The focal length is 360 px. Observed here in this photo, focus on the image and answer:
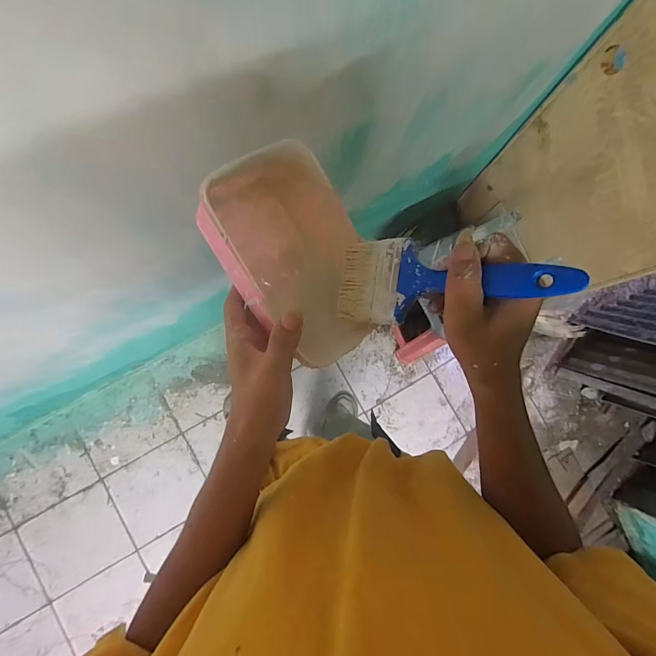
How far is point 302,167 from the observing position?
0.326 metres

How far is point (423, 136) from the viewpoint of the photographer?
763 millimetres

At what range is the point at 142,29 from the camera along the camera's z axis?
306 mm

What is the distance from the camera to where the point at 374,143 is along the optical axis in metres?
0.680

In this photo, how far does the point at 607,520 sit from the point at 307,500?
1672 mm

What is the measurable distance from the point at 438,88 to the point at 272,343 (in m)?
0.591

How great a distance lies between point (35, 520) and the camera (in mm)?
1322

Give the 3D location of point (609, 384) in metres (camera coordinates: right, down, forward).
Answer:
(1.000, 0.198, 1.238)

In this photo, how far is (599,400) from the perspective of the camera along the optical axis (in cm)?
144.8

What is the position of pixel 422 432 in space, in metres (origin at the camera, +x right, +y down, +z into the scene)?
(0.373, 0.405, 1.408)

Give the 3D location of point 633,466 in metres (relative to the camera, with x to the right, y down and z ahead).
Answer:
(1.277, 0.574, 1.457)

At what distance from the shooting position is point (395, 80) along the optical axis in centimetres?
53.8

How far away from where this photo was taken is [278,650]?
19.2 centimetres

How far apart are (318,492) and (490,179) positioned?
122.6 cm

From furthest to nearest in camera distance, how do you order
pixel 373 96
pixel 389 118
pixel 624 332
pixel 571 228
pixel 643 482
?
pixel 643 482
pixel 624 332
pixel 571 228
pixel 389 118
pixel 373 96

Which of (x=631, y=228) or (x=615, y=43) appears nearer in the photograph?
(x=615, y=43)

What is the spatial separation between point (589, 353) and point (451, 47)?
54.26 inches

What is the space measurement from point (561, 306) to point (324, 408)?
1089mm

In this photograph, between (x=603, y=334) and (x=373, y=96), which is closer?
(x=373, y=96)

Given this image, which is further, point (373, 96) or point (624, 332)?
point (624, 332)

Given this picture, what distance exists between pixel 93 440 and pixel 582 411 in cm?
189.2

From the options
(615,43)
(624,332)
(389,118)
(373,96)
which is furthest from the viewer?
(624,332)

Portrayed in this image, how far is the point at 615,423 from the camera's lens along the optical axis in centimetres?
146.9
